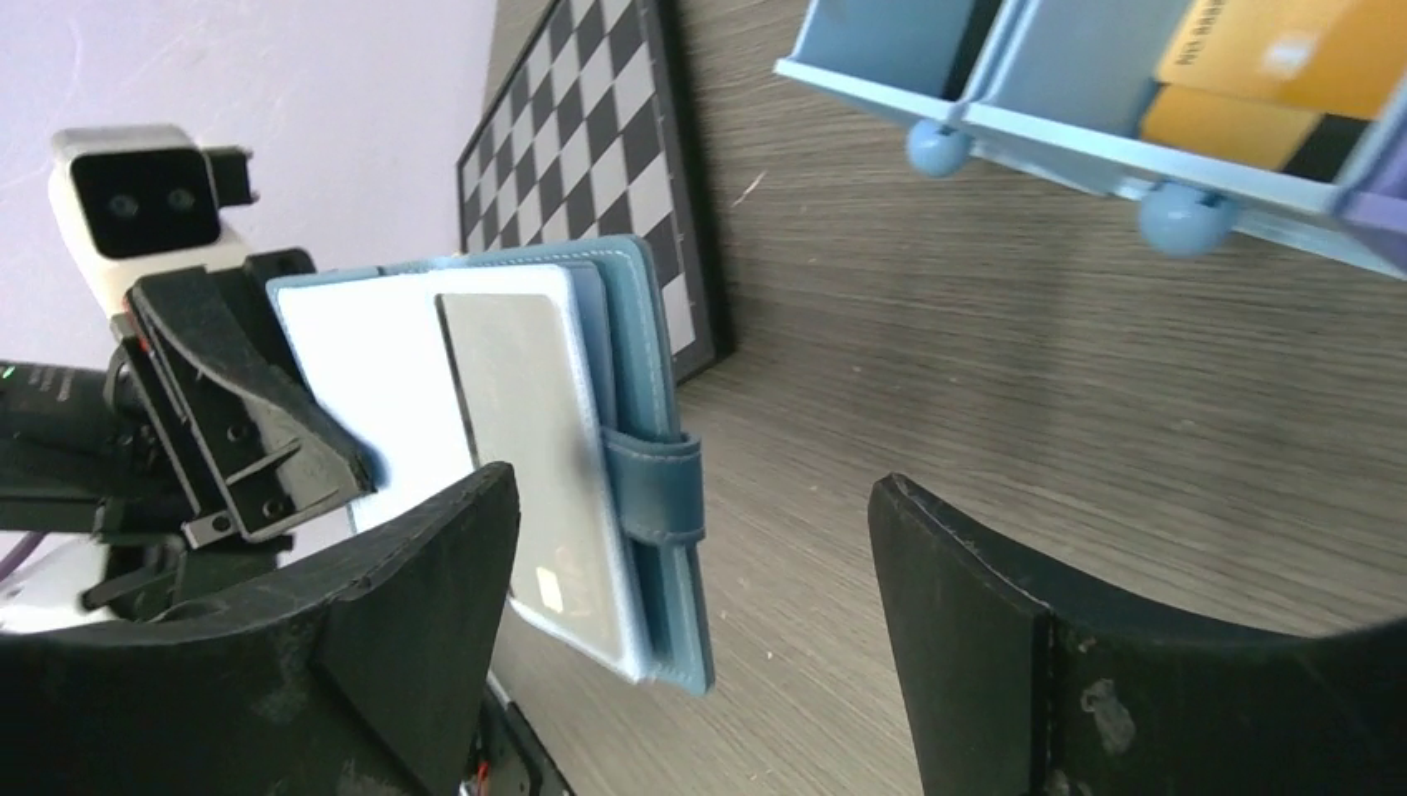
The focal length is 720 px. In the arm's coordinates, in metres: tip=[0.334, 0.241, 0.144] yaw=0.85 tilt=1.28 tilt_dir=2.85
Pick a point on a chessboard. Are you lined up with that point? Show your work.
Chessboard: pixel (583, 156)
Going straight down, the gripper lands at: (692, 481)
Error right in the image ≈ -0.251 m
Error up in the image ≈ 0.215 m
Image right, in the arm's axes = (cos(yaw), sin(yaw)) = (cos(0.85), sin(0.85)) = (0.660, 0.751)
Image up, in the arm's axes = (-sin(yaw), cos(yaw)) = (-0.751, 0.660)
Move = error right × image right + error up × image up = -0.251 × (0.660, 0.751) + 0.215 × (-0.751, 0.660) = (-0.327, -0.047) m
New position = tip + move = (0.334, 0.241) + (-0.327, -0.047) = (0.007, 0.194) m
Distance to move = √((-0.327)² + (-0.047)²) = 0.330 m
Lined up (within 0.02 m)? 0.330 ≥ 0.02, so no
